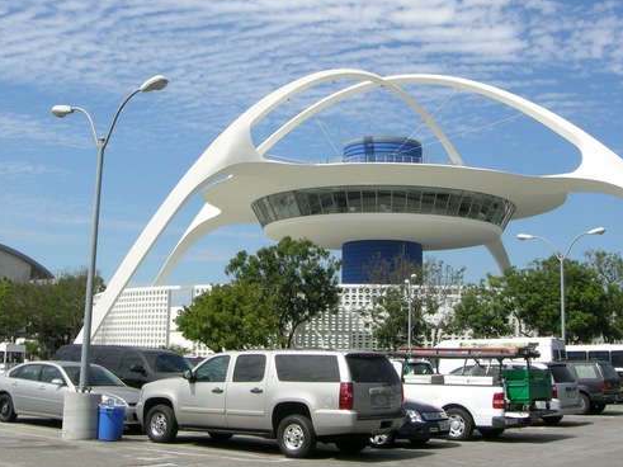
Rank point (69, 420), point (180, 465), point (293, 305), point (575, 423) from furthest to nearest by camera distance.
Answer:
point (293, 305), point (575, 423), point (69, 420), point (180, 465)

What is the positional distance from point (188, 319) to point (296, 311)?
6.71m

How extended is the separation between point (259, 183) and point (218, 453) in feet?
141

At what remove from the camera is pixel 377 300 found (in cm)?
5038

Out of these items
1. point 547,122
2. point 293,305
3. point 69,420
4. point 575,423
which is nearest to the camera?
point 69,420

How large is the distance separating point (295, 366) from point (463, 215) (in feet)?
147

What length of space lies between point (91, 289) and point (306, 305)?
3184cm

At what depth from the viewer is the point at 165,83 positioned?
18467mm

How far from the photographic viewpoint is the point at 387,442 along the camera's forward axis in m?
17.1

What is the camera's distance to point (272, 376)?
1527 centimetres

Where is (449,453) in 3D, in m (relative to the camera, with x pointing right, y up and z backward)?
(2.64, -4.20, -16.39)

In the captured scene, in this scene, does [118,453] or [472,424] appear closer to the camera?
[118,453]

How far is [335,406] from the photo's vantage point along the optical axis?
47.3 ft

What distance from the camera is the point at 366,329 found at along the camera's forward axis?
168 ft

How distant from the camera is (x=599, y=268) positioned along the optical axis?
67.3 metres

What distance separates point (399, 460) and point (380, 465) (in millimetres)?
937

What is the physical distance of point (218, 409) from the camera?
51.7 ft

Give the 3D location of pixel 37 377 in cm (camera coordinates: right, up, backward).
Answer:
(-637, -335, -1980)

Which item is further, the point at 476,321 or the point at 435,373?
the point at 476,321

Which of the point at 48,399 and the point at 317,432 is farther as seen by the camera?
the point at 48,399

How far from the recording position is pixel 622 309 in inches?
2532

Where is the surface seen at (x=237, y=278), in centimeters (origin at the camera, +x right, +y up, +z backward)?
(-416, -254, -4834)

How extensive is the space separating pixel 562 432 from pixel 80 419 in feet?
40.7
